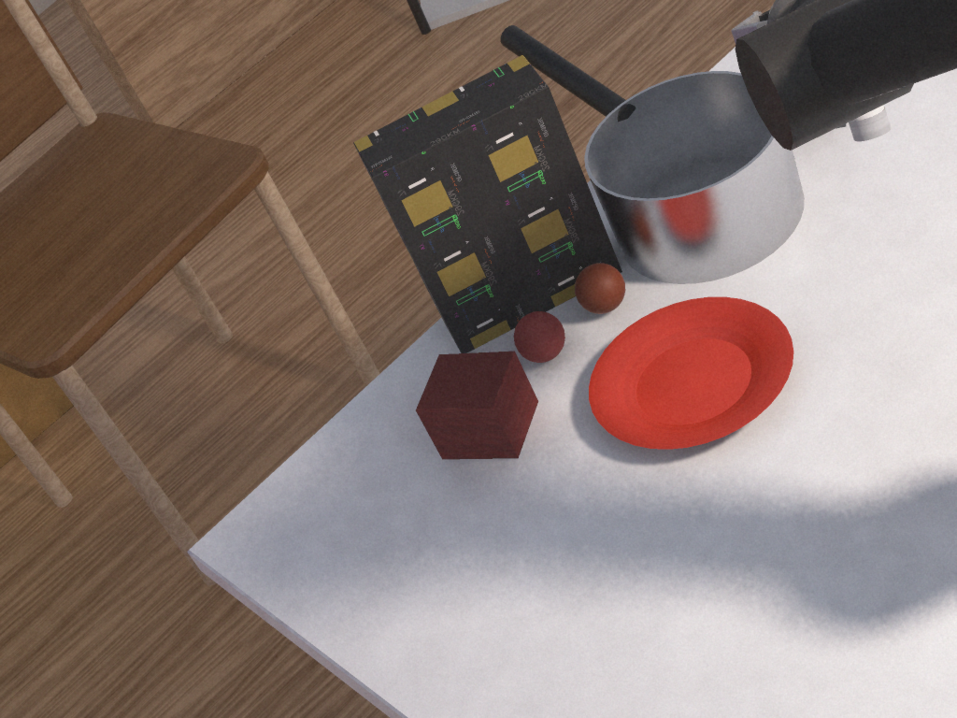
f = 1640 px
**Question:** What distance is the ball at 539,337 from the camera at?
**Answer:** Approximately 1.34 m.

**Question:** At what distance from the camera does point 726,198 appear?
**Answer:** It's about 1.32 m away.

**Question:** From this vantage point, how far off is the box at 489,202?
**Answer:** Around 1.34 m.

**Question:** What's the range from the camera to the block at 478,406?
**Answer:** Its depth is about 1.27 m.

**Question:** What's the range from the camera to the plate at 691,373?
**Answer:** About 1.30 m from the camera.

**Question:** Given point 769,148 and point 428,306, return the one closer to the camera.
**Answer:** Looks like point 769,148.

